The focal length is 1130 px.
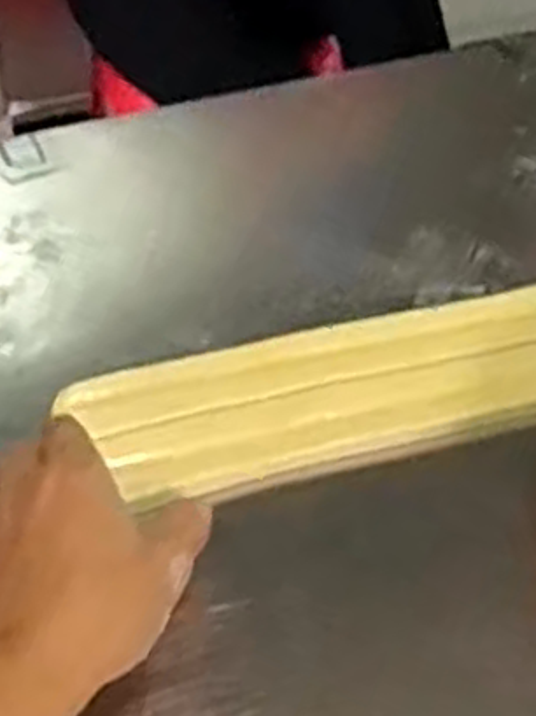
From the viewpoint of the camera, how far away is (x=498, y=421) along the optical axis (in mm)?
619

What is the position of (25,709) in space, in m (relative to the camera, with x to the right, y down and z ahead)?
(-0.081, 0.118, 0.409)

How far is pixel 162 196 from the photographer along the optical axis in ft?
3.235

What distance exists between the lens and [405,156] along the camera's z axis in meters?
0.963

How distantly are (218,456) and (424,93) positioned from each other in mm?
472

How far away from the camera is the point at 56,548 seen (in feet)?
1.463

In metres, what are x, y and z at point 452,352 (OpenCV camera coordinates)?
(0.108, -0.003, 0.658)

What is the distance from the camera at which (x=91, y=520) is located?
460mm

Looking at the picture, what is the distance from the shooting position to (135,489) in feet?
1.890

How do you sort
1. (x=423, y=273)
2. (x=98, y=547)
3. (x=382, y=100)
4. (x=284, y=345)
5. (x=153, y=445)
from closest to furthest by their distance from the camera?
(x=98, y=547), (x=153, y=445), (x=284, y=345), (x=423, y=273), (x=382, y=100)

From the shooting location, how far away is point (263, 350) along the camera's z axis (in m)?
0.654

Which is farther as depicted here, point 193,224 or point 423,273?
point 193,224

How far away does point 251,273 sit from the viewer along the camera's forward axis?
99.9cm

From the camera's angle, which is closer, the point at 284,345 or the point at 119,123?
the point at 284,345

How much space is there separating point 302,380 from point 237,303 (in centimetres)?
37.0

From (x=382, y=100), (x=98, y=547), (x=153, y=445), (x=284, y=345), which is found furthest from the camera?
(x=382, y=100)

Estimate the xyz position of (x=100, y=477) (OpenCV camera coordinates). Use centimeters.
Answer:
(-6.7, 4.7, 47.5)

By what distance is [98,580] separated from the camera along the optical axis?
17.57 inches

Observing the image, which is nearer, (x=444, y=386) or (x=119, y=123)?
(x=444, y=386)

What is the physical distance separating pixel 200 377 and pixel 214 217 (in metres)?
0.383

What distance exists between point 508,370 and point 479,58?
0.392 m

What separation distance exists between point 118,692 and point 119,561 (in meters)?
0.075

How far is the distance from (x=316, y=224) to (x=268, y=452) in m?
0.417
